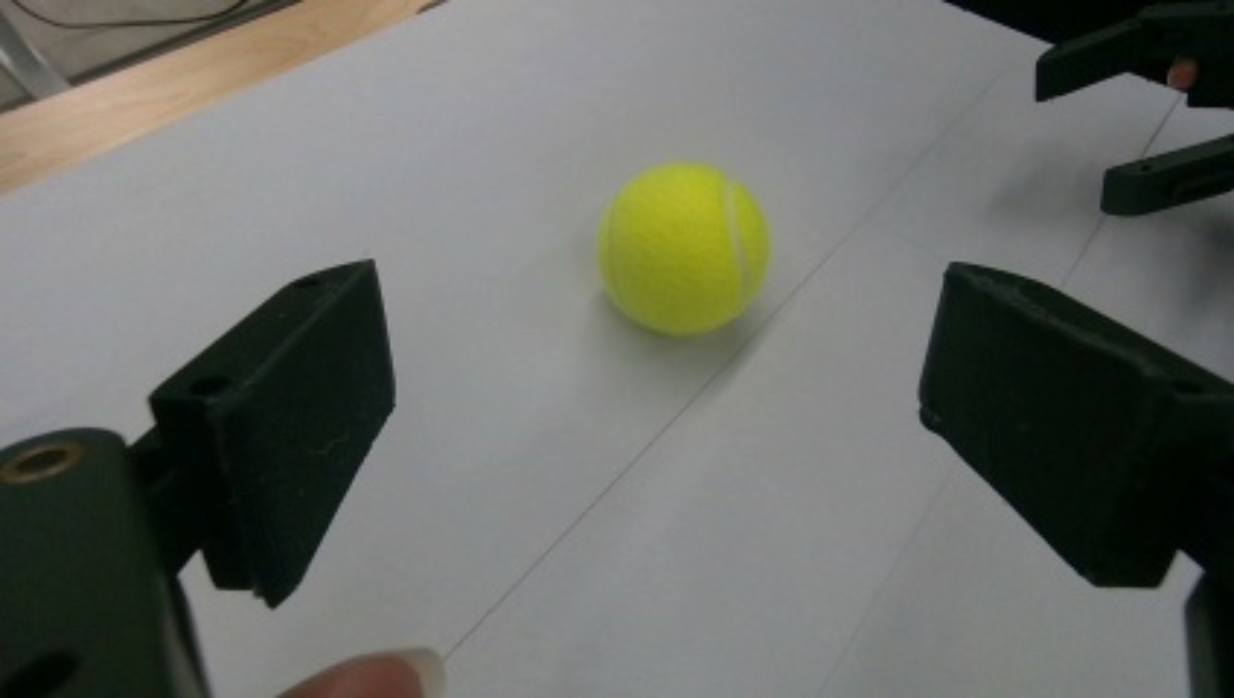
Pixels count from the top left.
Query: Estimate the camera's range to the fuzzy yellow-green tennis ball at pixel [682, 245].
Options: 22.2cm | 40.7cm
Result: 22.2cm
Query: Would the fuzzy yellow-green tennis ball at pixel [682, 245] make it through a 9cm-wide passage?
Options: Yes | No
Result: Yes
